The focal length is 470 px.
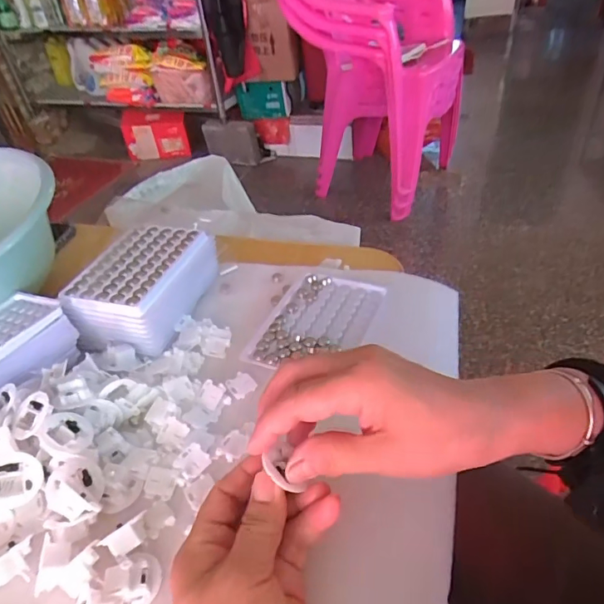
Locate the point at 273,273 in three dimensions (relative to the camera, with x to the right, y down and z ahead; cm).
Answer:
(-2.9, -2.8, 48.3)

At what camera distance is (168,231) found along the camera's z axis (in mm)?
477

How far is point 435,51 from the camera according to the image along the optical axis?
1.814 meters

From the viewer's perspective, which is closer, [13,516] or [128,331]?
[13,516]

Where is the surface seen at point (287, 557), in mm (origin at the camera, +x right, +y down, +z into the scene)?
(-8, 139, 250)

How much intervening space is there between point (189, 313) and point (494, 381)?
11.05 inches

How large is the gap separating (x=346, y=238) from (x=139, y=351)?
35.4 cm

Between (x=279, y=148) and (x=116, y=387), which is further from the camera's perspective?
(x=279, y=148)

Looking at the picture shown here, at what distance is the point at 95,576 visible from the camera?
0.867 feet

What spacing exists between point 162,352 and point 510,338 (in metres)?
1.200

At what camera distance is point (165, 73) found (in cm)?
246.0

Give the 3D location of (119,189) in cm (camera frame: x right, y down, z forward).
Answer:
(-89.8, -54.8, 236.1)

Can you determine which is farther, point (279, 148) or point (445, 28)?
point (279, 148)

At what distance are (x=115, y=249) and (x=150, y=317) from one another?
100 millimetres

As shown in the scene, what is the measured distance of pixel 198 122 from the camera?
2.612 m

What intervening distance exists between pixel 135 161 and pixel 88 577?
2766mm

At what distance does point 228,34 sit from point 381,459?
234.0cm

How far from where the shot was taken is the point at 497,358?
1308 mm

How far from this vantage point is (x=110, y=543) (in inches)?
10.68

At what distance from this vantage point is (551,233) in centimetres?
173.4

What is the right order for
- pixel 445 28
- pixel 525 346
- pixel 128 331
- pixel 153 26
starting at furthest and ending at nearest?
pixel 153 26 > pixel 445 28 > pixel 525 346 > pixel 128 331

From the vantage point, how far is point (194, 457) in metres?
0.326

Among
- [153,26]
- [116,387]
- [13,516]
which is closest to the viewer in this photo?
[13,516]
